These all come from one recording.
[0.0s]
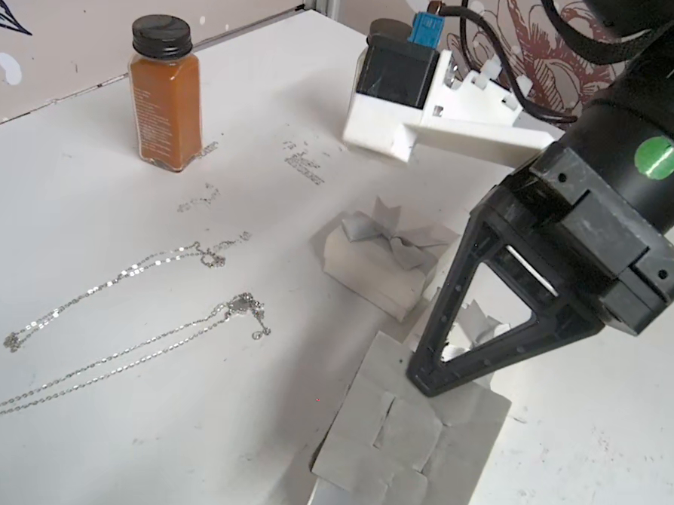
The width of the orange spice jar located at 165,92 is 0.05 metres.
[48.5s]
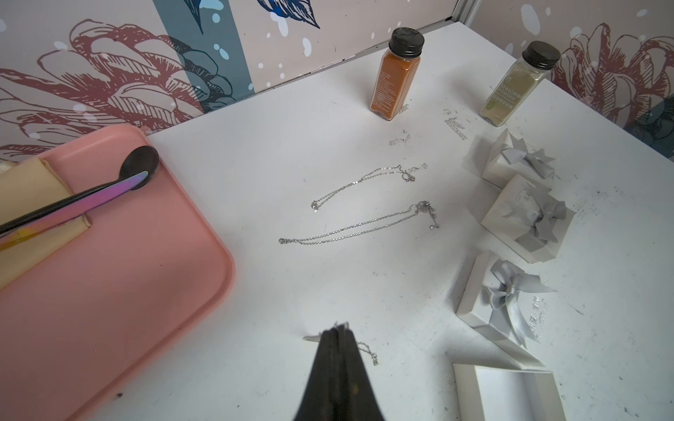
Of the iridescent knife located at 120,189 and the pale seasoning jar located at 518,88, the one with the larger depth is the pale seasoning jar.
